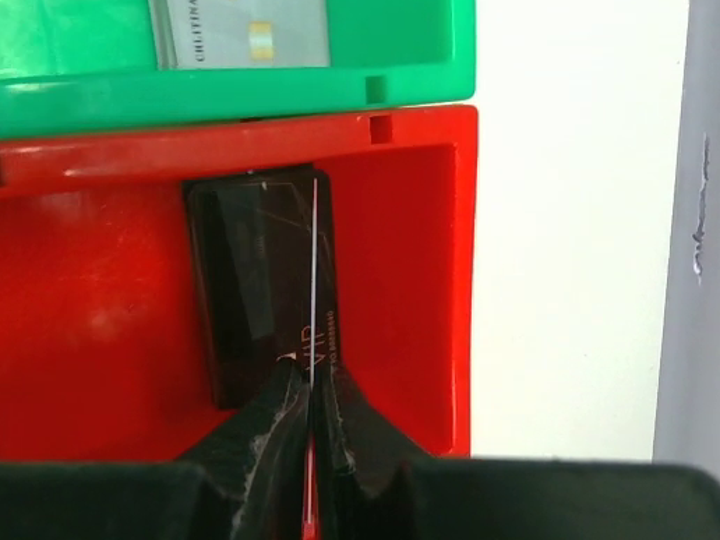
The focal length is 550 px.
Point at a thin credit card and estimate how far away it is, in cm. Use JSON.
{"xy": [219, 17], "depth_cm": 16.8}
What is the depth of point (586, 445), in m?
0.379
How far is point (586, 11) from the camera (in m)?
0.277
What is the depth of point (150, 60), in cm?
17.5
